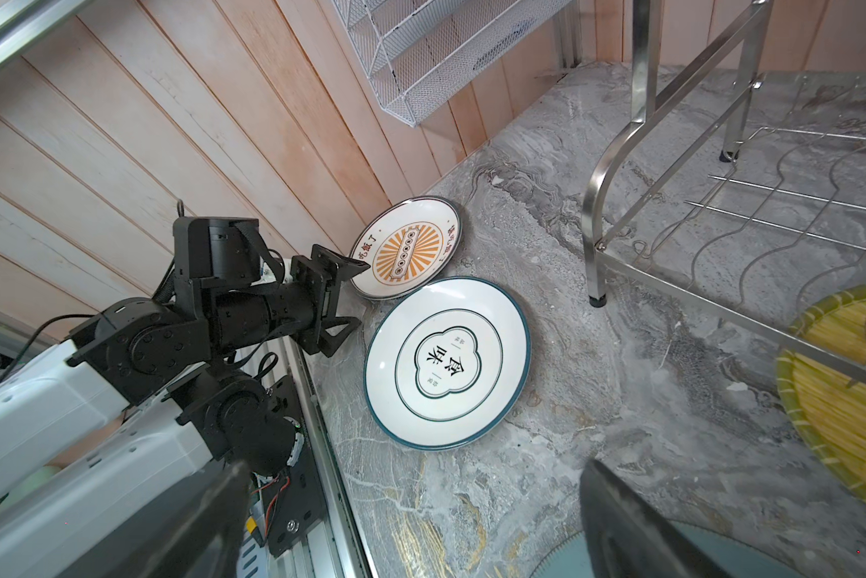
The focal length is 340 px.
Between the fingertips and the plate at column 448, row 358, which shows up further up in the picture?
the plate at column 448, row 358
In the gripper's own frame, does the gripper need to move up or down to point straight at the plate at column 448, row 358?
down
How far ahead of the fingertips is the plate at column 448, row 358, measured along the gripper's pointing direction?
255 mm
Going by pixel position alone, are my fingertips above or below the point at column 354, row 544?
above
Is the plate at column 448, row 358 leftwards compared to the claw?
no
